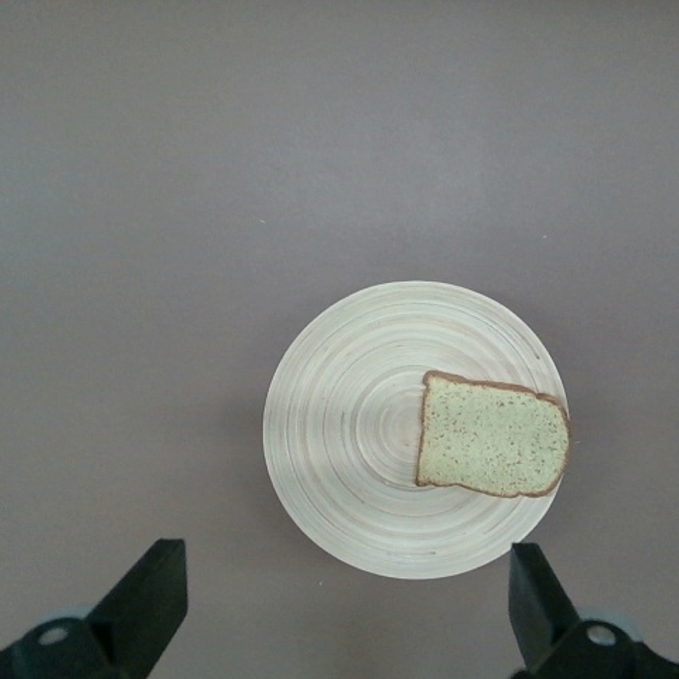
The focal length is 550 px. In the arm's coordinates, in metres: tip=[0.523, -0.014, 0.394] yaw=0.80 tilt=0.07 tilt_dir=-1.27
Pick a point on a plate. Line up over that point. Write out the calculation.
Plate: pixel (344, 395)
Spot straight below the gripper: (387, 351)
Offset right in the picture ≈ -0.043 m
Offset up in the picture ≈ -0.045 m
Picture right, in the arm's axes = (cos(yaw), sin(yaw)) = (cos(0.80), sin(0.80)) = (0.697, 0.717)
Picture up, in the arm's axes = (-sin(yaw), cos(yaw)) = (-0.717, 0.697)
Move = offset right × picture right + offset up × picture up = -0.043 × (0.697, 0.717) + (-0.045) × (-0.717, 0.697) = (0.002, -0.062) m
New position = tip + move = (0.523, -0.014) + (0.002, -0.062) = (0.525, -0.076) m
Length of the move = √(0.002² + (-0.062)²) = 0.062 m
Lined up to begin with (within 0.02 m)? 0.062 ≥ 0.02, so no
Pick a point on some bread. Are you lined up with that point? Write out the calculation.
Bread: pixel (495, 439)
Spot straight below the gripper: (387, 351)
Offset right in the picture ≈ 0.103 m
Offset up in the picture ≈ -0.081 m
Picture right, in the arm's axes = (cos(yaw), sin(yaw)) = (cos(0.80), sin(0.80)) = (0.697, 0.717)
Picture up, in the arm's axes = (-sin(yaw), cos(yaw)) = (-0.717, 0.697)
Move = offset right × picture right + offset up × picture up = 0.103 × (0.697, 0.717) + (-0.081) × (-0.717, 0.697) = (0.130, 0.017) m
New position = tip + move = (0.523, -0.014) + (0.130, 0.017) = (0.653, 0.003) m
Length of the move = √(0.130² + 0.017²) = 0.131 m
Lined up (within 0.02 m)? 0.131 ≥ 0.02, so no
